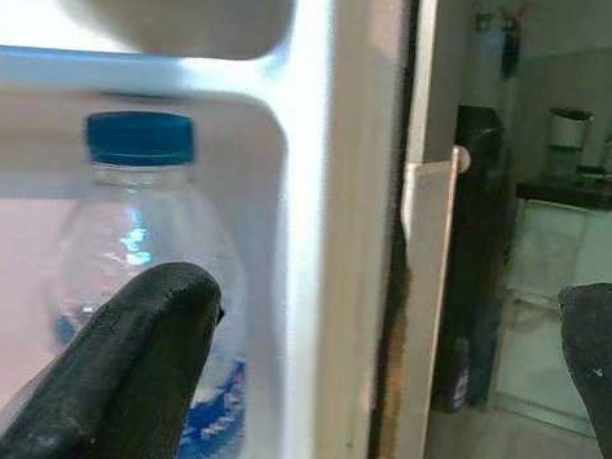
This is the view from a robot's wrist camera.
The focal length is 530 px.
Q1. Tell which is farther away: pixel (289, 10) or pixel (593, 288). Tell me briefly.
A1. Pixel (289, 10) is further.

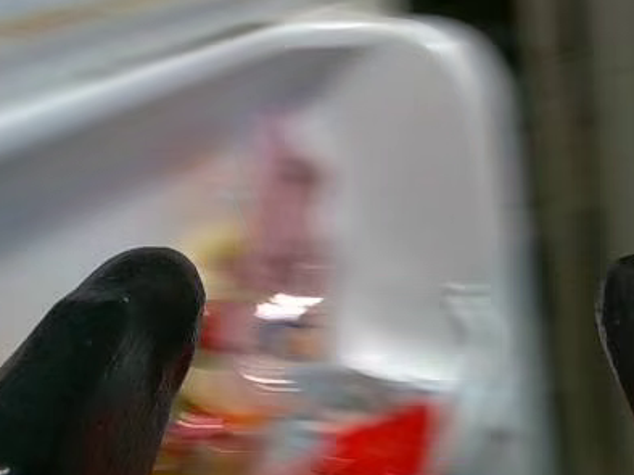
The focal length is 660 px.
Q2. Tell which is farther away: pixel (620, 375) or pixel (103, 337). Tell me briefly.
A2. Pixel (620, 375) is further.

